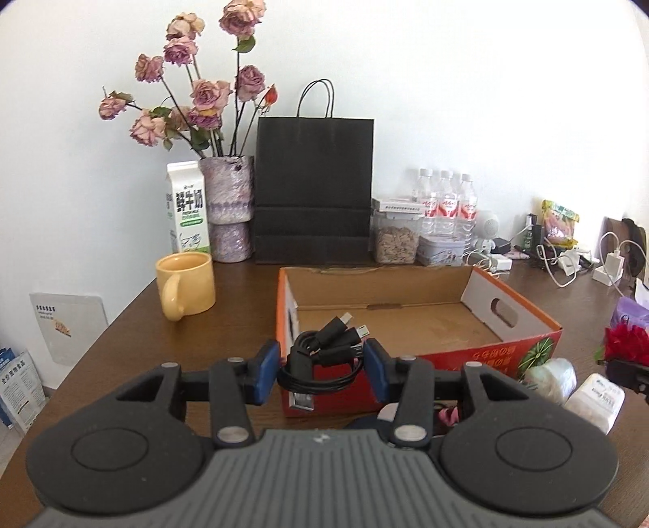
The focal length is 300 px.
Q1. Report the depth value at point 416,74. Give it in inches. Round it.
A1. Approx. 25 in

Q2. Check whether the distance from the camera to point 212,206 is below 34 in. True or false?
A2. True

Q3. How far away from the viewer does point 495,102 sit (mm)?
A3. Approx. 660 mm

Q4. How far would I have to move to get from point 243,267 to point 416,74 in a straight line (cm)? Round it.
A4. Approx. 64 cm

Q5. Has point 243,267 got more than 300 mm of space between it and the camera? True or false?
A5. True

